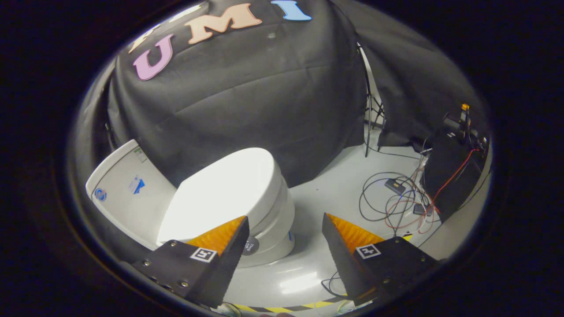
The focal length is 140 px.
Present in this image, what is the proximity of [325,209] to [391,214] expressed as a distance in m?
0.289

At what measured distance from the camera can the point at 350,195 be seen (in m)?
0.604

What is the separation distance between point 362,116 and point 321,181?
57.6 cm

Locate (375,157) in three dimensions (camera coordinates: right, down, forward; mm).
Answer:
(585, -51, 810)

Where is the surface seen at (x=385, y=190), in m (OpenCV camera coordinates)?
(0.457, 0.140, 0.539)

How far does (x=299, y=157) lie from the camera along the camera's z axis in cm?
78.1

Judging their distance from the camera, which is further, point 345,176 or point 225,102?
point 345,176

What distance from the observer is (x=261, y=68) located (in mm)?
508

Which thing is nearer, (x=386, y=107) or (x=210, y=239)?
(x=210, y=239)

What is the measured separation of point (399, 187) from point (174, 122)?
45.28 inches

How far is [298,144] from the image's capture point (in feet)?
2.421

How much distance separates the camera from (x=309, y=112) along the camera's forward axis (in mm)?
660

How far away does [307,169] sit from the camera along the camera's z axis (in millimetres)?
830

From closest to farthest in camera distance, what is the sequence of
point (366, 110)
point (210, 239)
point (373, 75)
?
point (210, 239) < point (373, 75) < point (366, 110)

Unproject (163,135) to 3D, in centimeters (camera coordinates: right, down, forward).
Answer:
(-66.3, -17.7, 55.9)

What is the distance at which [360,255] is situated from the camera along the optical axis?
60 mm

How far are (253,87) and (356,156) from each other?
783 mm

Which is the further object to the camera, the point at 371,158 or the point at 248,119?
the point at 371,158

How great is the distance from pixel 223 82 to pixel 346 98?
636 millimetres

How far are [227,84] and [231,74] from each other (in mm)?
60

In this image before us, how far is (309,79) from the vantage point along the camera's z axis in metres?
0.567

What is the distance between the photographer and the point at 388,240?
0.067m

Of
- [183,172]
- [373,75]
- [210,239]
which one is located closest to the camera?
[210,239]
